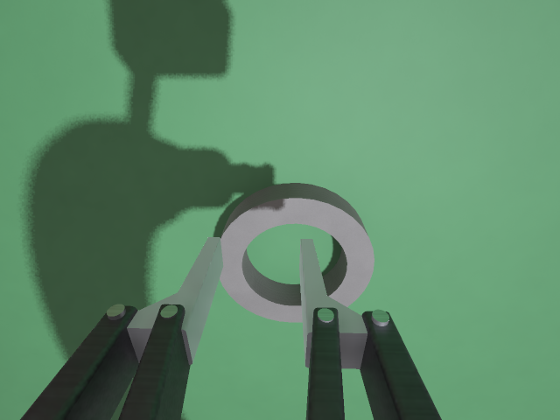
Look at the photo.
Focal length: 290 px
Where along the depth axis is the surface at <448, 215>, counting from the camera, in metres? 0.211
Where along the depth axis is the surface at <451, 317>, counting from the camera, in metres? 0.261
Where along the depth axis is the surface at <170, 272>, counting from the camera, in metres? 0.245
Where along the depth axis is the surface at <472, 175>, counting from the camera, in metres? 0.196
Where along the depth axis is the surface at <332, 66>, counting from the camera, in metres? 0.166
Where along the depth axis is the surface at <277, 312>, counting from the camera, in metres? 0.231
